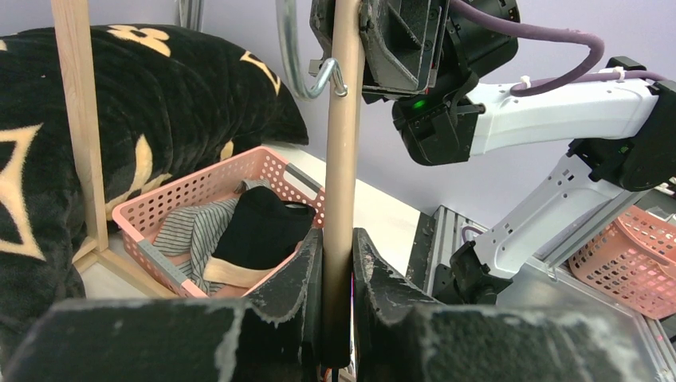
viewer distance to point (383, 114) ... 0.78 m
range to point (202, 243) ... 0.49 m
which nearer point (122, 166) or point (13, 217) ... Point (13, 217)
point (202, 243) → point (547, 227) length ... 0.47 m
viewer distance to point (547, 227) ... 0.46 m
